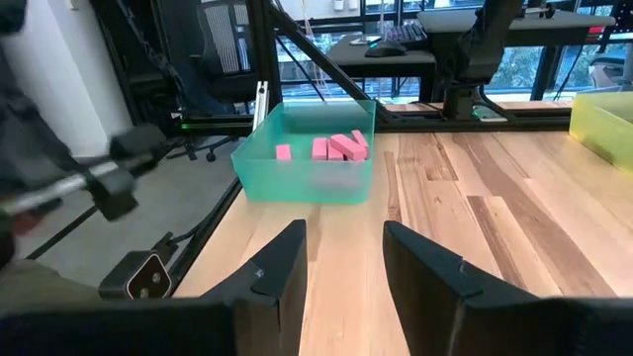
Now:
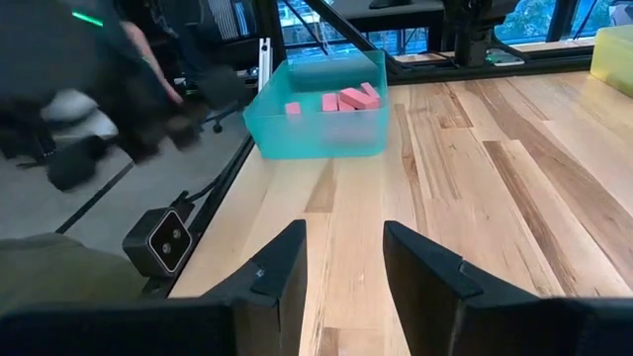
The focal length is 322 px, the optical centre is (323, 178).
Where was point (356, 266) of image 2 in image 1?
[336, 321]
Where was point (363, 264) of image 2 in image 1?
[343, 319]
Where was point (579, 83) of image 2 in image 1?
[558, 143]
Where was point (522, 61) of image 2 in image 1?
[506, 119]
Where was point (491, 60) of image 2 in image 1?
[477, 115]
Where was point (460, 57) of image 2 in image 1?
[448, 111]
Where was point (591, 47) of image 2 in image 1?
[570, 110]
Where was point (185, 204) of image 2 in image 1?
[168, 245]
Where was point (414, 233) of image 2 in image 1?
on the gripper
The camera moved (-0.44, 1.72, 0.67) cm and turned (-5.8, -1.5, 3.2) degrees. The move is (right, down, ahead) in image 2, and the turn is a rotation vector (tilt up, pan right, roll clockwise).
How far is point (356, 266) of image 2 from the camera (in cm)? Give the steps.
In image 1: (336, 321)
Lens distortion: small
Corrected for the turn = (336, 321) rotated by (5.8, 1.5, -3.2) degrees = (351, 283)
Disparity in y = 283 - 266 = 17 px
Pixels from centre = 283 - 178 = 105 px
Depth = (focal length × move down - pixels from centre × move ahead) / disparity = (322 × 1.72 - 105 × 0.67) / 17 = (553.84 - 70.35) / 17 = 483.49 / 17 = 28.4 cm
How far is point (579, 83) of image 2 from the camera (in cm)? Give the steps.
In image 1: (558, 143)
Lens distortion: small
Corrected for the turn = (558, 143) rotated by (5.8, 1.5, -3.2) degrees = (572, 95)
Disparity in y = 95 - 83 = 12 px
Pixels from centre = 95 - 178 = -83 px
Depth = (focal length × move down - pixels from centre × move ahead) / disparity = (322 × 1.72 - (-83) × 0.67) / 12 = (553.84 - (-55.61)) / 12 = 609.45 / 12 = 50.8 cm
